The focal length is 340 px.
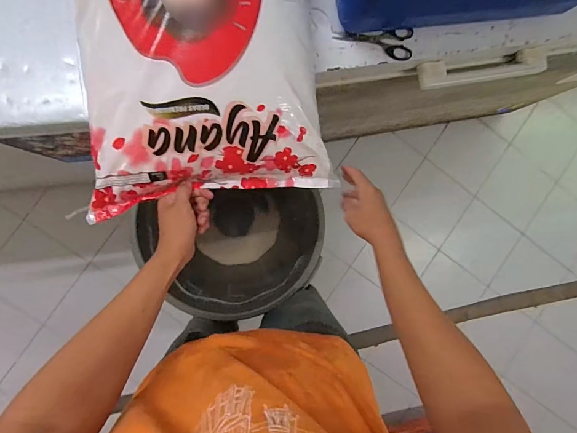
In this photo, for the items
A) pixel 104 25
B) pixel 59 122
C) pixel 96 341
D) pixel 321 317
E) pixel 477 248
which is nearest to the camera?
pixel 96 341

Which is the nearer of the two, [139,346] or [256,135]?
[139,346]

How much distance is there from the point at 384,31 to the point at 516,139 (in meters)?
1.303

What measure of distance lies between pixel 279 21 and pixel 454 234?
4.477 feet

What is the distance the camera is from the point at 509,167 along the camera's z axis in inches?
64.26

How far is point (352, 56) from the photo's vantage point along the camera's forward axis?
648mm

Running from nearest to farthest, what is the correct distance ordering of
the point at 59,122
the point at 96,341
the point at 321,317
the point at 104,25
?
the point at 96,341 < the point at 104,25 < the point at 59,122 < the point at 321,317

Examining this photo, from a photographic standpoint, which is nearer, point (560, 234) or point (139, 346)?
point (139, 346)

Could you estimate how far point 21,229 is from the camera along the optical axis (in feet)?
4.553

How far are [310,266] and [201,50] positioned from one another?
2.023 ft

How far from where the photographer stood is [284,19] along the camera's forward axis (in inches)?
19.53

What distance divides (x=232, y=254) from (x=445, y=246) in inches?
37.62

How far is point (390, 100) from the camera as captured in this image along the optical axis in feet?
3.200

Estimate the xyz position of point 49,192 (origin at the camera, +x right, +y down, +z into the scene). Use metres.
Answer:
(-0.952, -0.094, 1.371)

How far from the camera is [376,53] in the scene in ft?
2.139

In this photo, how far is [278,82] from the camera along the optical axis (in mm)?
511

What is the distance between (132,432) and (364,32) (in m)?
0.696

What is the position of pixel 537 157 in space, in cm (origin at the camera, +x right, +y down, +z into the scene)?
(121.4, -28.6, 167.4)

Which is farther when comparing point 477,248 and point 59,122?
point 477,248

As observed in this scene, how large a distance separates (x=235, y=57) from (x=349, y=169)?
10.48 inches

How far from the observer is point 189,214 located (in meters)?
0.539

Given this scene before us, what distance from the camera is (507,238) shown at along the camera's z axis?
1.569 m

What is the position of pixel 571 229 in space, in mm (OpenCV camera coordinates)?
(1320, 62, 1606)
